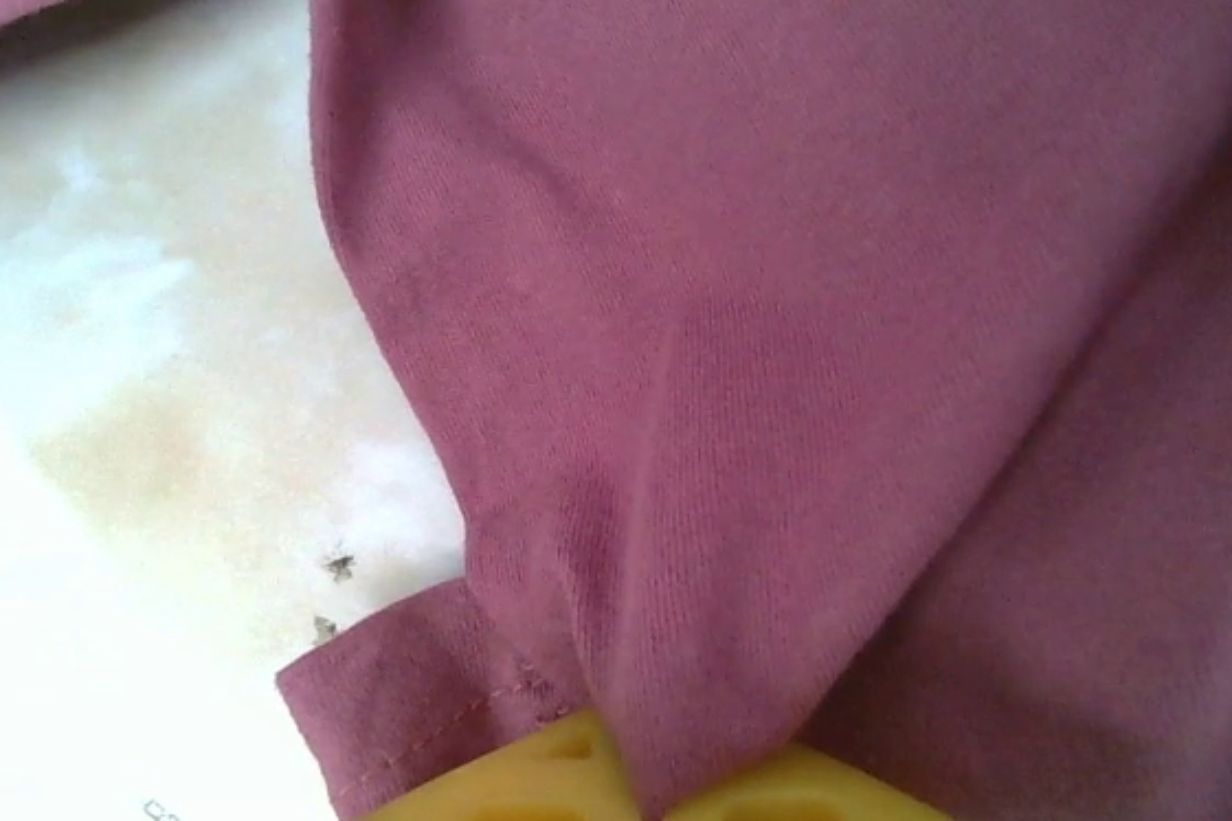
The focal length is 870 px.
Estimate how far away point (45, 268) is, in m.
0.120
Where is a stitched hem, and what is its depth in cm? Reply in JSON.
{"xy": [389, 692], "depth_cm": 9.6}
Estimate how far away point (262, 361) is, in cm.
11.4
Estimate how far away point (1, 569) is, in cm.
11.4
